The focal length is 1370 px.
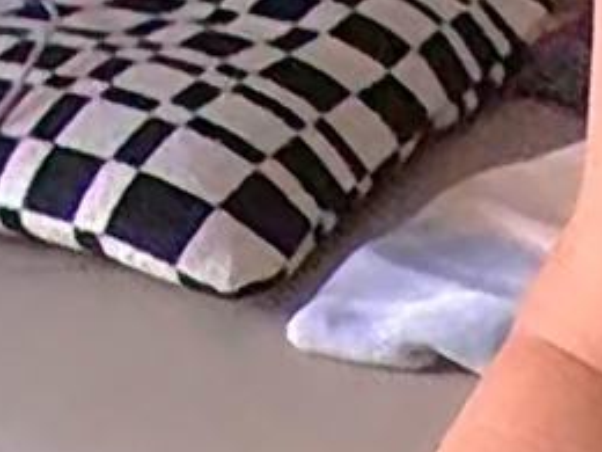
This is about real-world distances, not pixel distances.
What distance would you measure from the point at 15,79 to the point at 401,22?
0.252 meters

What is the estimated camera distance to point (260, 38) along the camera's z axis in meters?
0.816

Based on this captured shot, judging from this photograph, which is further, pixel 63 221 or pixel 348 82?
pixel 348 82

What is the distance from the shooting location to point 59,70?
75.6 cm

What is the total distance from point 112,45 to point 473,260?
0.243 meters

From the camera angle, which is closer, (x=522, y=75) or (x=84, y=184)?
(x=84, y=184)

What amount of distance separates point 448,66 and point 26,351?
13.20 inches

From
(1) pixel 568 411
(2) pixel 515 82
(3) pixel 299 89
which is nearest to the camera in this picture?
(1) pixel 568 411

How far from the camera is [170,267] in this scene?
0.654 m

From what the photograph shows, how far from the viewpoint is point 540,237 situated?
2.481ft

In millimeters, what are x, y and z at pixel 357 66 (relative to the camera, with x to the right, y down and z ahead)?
(33, -94, 813)

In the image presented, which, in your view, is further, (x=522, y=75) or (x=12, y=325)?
(x=522, y=75)

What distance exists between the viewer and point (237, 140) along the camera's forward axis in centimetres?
71.8

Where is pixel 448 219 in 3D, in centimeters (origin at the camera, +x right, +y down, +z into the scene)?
(7.9, -0.4, 74.1)

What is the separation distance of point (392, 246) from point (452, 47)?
0.737ft

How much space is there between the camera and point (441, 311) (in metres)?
0.617

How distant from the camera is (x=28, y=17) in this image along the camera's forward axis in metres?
0.815

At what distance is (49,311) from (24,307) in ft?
0.046

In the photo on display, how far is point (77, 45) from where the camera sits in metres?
0.778

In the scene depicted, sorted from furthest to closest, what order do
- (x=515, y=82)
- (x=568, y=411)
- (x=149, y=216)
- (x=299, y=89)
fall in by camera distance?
(x=515, y=82) → (x=299, y=89) → (x=149, y=216) → (x=568, y=411)

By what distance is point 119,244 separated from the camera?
66.2cm

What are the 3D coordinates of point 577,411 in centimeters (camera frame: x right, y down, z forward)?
(6.4, 4.3, 32.2)

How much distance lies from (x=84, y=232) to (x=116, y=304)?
5.4cm
